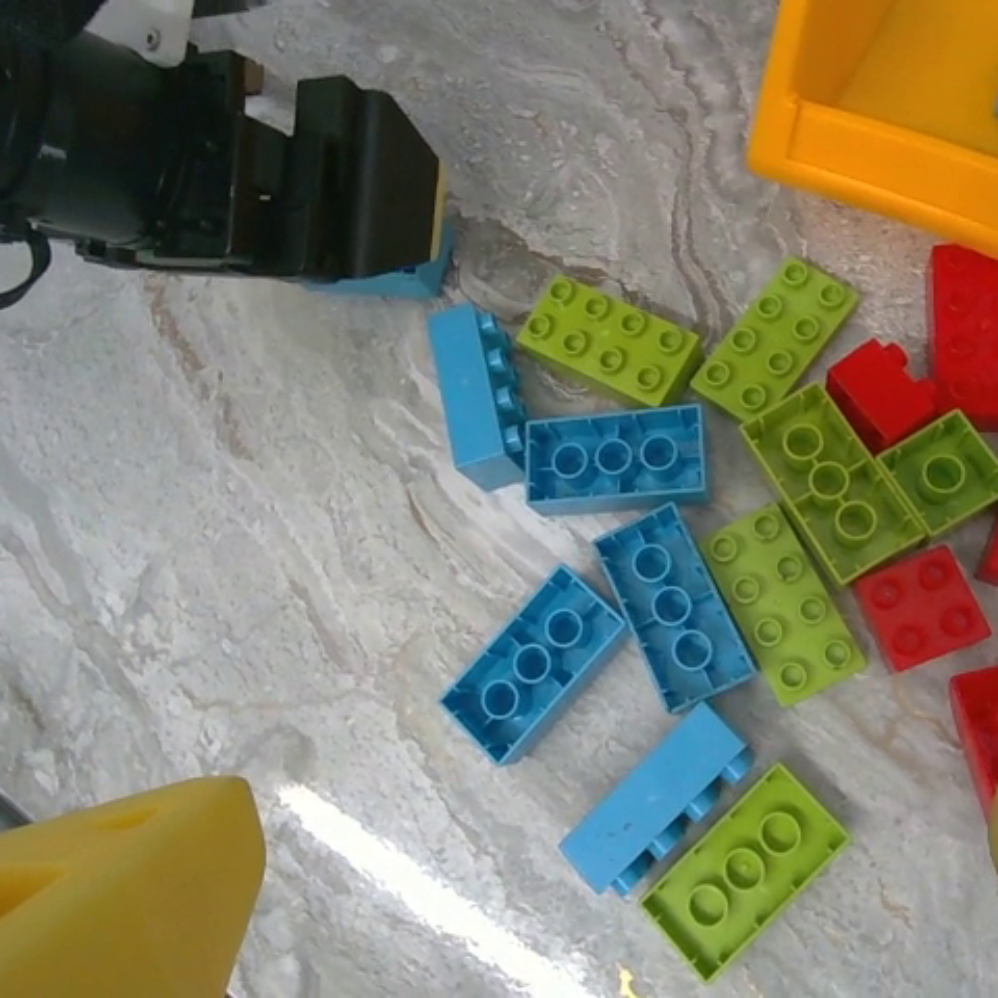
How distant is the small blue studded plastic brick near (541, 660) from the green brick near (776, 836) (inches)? 3.8 in
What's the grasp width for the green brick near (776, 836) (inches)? 1.2 in
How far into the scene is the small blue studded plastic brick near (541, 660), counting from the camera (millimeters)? 282 mm
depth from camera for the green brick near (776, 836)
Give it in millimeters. 257 mm
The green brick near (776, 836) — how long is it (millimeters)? 63 mm
